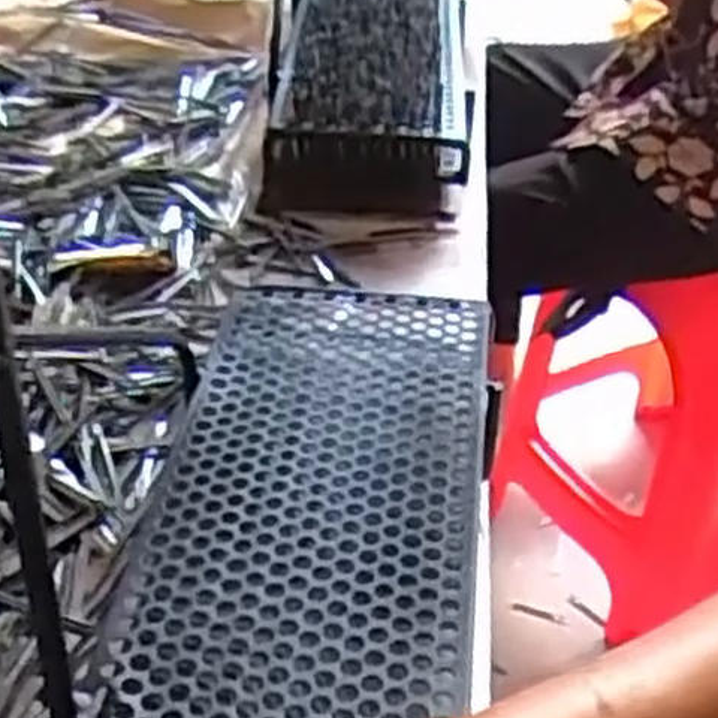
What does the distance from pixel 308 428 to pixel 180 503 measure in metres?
0.079

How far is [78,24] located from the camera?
1161 mm

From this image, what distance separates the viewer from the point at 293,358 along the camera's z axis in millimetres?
596

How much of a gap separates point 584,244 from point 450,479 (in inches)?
25.76

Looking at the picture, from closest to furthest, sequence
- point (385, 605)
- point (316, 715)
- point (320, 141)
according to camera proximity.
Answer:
point (316, 715), point (385, 605), point (320, 141)

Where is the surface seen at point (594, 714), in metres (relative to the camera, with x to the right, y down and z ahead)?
(0.064, 0.097, 0.309)

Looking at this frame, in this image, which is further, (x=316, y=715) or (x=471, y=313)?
(x=471, y=313)

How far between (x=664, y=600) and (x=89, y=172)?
825 mm

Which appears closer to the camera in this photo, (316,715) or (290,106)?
(316,715)

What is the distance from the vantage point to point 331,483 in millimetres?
515

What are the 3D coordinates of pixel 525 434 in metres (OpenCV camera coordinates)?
(0.200, 0.092, 1.381)

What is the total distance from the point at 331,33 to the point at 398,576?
606 mm

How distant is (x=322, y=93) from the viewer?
0.871 meters

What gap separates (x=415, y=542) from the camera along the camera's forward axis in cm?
48.6

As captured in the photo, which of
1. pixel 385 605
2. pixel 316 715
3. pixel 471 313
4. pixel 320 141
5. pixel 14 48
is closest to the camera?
pixel 316 715

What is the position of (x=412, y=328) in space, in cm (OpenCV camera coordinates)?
(2.9, -1.6, 62.2)

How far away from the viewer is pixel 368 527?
0.491 m

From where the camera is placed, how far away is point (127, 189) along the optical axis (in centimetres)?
85.4

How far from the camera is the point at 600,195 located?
44.00 inches

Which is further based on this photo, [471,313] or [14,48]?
[14,48]

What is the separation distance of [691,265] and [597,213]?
107mm

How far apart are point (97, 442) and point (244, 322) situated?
0.331ft

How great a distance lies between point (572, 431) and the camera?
5.715ft
